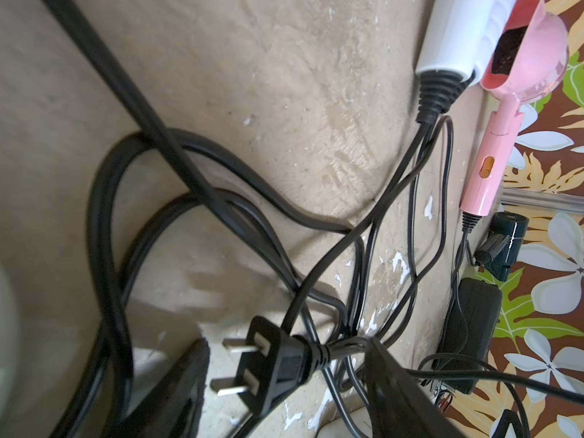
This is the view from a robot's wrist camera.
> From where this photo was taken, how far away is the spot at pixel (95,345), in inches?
2.7 inches
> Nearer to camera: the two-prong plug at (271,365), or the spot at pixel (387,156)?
The two-prong plug at (271,365)
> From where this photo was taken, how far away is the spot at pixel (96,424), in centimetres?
7.4 centimetres
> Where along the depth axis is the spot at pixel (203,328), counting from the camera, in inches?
3.8 inches
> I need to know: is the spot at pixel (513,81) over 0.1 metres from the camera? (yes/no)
Yes
